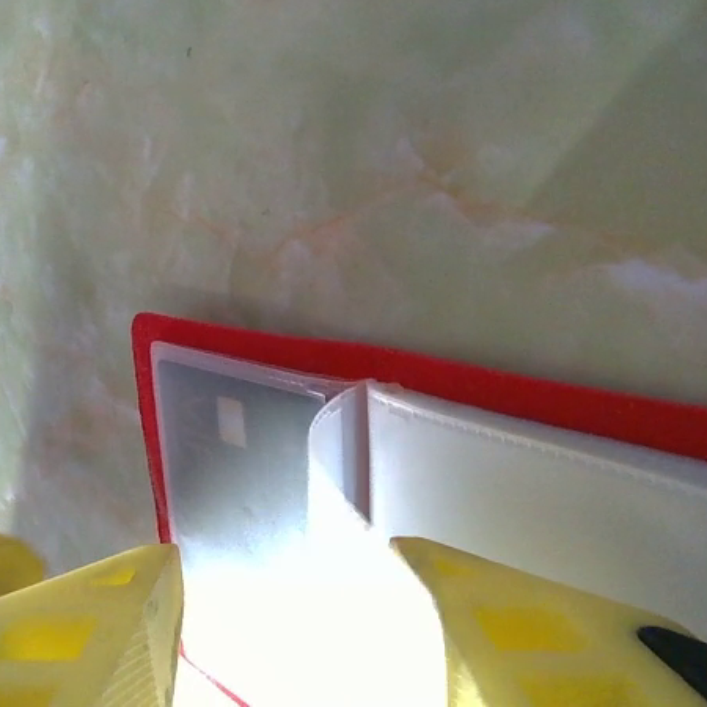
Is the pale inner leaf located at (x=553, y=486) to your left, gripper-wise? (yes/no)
no
